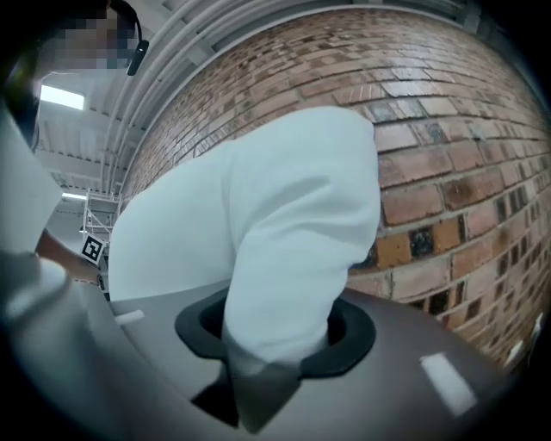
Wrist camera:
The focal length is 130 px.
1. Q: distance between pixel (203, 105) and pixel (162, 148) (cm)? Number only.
38.9
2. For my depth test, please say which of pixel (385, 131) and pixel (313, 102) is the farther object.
pixel (313, 102)
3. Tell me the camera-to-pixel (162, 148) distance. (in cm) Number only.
56.0
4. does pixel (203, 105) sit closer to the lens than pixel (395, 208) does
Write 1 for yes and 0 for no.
0
